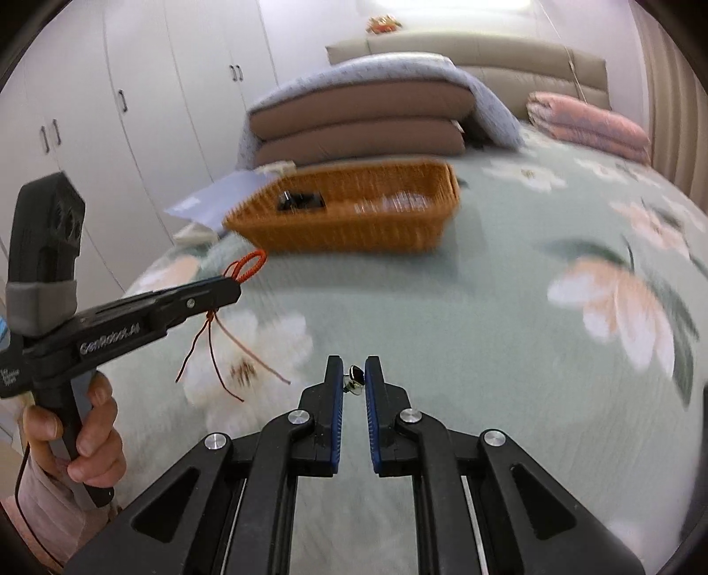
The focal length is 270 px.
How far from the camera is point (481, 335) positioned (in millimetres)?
195

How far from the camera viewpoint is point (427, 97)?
20.69 inches

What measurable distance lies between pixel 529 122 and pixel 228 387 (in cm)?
181.2

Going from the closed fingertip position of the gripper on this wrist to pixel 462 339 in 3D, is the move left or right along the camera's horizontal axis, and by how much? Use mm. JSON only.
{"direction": "right", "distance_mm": 84}

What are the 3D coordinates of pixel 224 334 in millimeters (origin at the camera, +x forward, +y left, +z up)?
(249, 128, -40)

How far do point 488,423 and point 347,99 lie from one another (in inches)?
28.72

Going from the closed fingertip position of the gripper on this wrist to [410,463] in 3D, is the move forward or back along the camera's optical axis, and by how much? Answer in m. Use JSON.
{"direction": "back", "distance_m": 0.065}

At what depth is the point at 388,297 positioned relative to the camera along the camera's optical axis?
0.811ft

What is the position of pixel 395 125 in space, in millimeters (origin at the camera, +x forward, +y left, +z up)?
(588, -109, 428)

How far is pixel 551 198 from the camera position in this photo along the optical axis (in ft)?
1.159

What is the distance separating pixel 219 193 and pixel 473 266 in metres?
0.521

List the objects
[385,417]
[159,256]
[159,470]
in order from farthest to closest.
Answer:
1. [159,256]
2. [159,470]
3. [385,417]

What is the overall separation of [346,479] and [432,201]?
0.338m

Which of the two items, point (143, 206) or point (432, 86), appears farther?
point (143, 206)

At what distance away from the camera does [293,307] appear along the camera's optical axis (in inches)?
10.32

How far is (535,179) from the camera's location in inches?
16.73

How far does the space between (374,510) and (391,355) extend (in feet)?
0.371

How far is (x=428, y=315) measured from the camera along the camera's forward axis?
22.2cm

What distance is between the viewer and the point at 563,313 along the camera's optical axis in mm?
187

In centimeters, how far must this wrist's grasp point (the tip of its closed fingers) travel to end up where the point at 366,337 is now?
9.0

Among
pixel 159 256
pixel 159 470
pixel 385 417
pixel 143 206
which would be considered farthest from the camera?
pixel 159 256

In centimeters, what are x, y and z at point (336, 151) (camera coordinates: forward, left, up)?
(65.6, 4.2, 38.5)

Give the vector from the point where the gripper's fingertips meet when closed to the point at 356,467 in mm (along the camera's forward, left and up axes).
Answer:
(12, -2, -68)

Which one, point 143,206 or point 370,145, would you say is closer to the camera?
point 370,145

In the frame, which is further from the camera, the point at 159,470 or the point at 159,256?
the point at 159,256

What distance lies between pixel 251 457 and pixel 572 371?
212 millimetres

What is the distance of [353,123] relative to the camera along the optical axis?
2.017 feet
